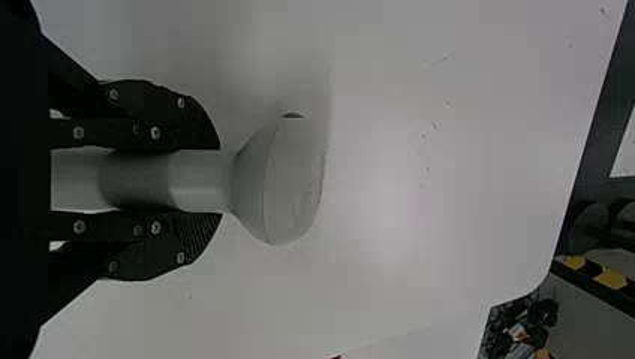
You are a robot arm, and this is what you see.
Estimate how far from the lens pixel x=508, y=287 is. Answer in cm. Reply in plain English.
The distance between the lens and pixel x=508, y=287 is 38.4 centimeters.
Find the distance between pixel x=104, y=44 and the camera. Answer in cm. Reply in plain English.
The camera is separated from pixel x=104, y=44 by 17.0 centimeters.
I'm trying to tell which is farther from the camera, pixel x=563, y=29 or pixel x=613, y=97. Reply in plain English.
In this photo, of pixel x=563, y=29 and pixel x=613, y=97, the more distant one is pixel x=613, y=97.
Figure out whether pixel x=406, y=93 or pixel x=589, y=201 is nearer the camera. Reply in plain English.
Checking pixel x=589, y=201 against pixel x=406, y=93, the one with less depth is pixel x=406, y=93.
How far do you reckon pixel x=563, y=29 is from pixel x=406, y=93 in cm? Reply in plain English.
The real-world distance between pixel x=563, y=29 and pixel x=406, y=93 is approximately 17.3 centimeters.
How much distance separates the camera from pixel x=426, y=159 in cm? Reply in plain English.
Pixel x=426, y=159 has a depth from the camera of 27.6 centimeters.
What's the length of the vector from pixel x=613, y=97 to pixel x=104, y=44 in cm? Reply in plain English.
Between pixel x=613, y=97 and pixel x=104, y=44, the distance is 210.8 centimeters.
